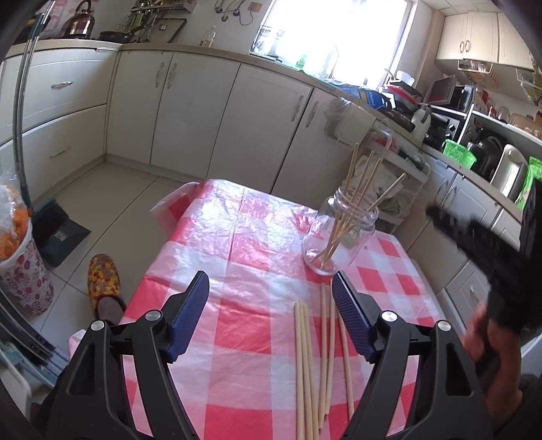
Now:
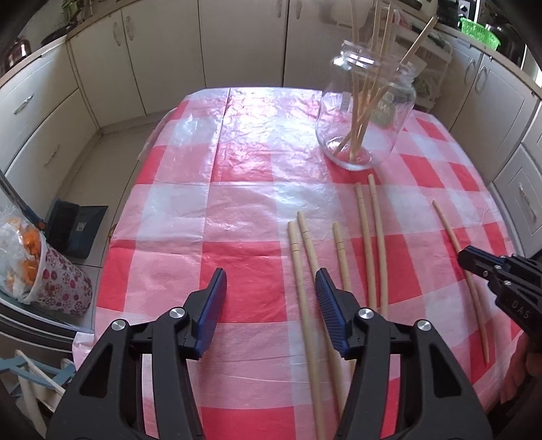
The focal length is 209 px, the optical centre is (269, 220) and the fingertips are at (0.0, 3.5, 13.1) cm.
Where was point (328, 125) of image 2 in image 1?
[310, 239]
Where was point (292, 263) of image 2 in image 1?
[277, 323]
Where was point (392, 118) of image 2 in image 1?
[355, 243]
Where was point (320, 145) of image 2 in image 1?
[302, 252]
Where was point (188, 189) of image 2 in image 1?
[212, 260]
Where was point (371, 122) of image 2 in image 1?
[341, 243]
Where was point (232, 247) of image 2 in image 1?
[240, 306]
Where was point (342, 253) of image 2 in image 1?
[307, 324]
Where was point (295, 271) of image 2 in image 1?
[278, 328]
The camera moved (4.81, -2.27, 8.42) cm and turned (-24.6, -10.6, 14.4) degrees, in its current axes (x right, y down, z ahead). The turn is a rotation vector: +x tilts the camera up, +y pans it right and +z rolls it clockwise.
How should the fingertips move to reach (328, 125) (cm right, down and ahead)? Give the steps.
Same point in image 1: (310, 239)
Lens distortion: too large to triangulate
Estimated depth ~ 17.5 cm
Right of the camera ~ 5.5 cm
Down from the camera ~ -8.8 cm
Offset = (right, down, depth) - fingertips = (5.5, -8.8, 17.5) - (0.0, 3.5, 13.1) = (5.5, -12.3, 4.4) cm
Would closing now pinch that exact spot? no
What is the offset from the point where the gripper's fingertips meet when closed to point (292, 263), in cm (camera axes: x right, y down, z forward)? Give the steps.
Same point in image 1: (277, 323)
Lens distortion: too large to triangulate
Estimated depth ~ 14.1 cm
Right of the camera = (x - centre x) * depth / focal length = (292 - 269) * 14.1 / 209 = 1.6 cm
Down from the camera = (y - centre y) * depth / focal length = (263 - 220) * 14.1 / 209 = 2.9 cm
Offset = (right, down, depth) - fingertips = (1.6, 2.9, 14.1) - (0.0, 3.5, 13.1) = (1.6, -0.6, 1.0) cm
Would closing now pinch that exact spot? maybe
